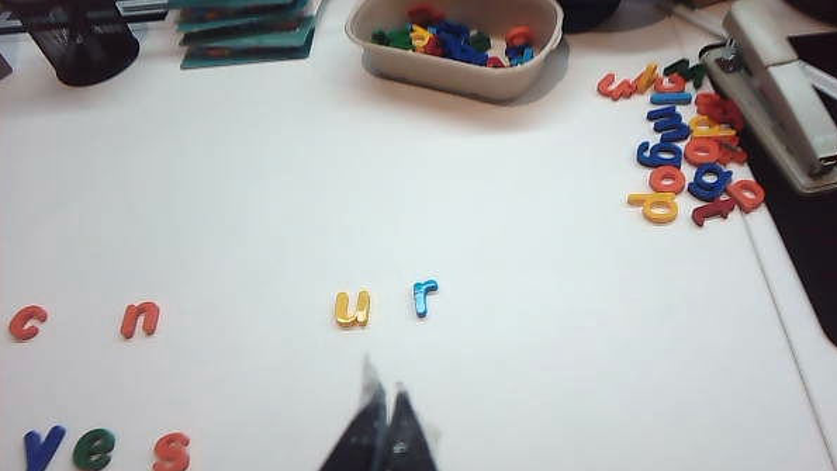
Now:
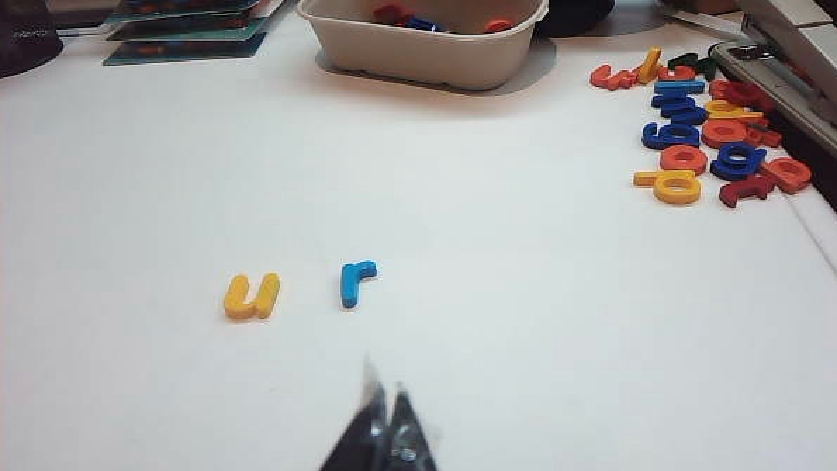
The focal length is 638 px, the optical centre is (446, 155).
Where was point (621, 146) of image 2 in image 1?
[618, 164]
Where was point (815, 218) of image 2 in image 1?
[762, 241]
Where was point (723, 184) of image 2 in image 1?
[696, 206]
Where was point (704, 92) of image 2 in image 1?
[690, 104]
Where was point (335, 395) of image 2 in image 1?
[420, 387]
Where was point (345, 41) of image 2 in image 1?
[389, 61]
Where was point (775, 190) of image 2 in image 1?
[735, 209]
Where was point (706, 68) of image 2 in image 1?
[696, 74]
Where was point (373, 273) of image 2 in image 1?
[435, 289]
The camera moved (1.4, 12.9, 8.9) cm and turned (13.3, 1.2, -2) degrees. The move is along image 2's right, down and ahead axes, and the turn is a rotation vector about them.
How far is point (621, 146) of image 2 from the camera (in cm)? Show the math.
Same point in image 1: (618, 164)
Lens distortion: small
Corrected for the turn = (618, 164) rotated by (-13.3, -1.2, 2) degrees = (606, 321)
Disparity in y = 321 - 146 = 175 px
Pixels from centre = 321 - 155 = 166 px
Depth = (focal length * move down - pixels from centre * move ahead) / disparity = (638 * 12.9 - 166 * 8.9) / 175 = (8230.2 - 1477.4) / 175 = 6752.8 / 175 = 38.6 cm
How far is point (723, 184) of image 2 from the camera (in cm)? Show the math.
Same point in image 1: (696, 206)
Lens distortion: small
Corrected for the turn = (696, 206) rotated by (-13.3, -1.2, 2) degrees = (688, 369)
Disparity in y = 369 - 184 = 185 px
Pixels from centre = 369 - 155 = 214 px
Depth = (focal length * move down - pixels from centre * move ahead) / disparity = (638 * 12.9 - 214 * 8.9) / 185 = (8230.2 - 1904.6) / 185 = 6325.6 / 185 = 34.2 cm
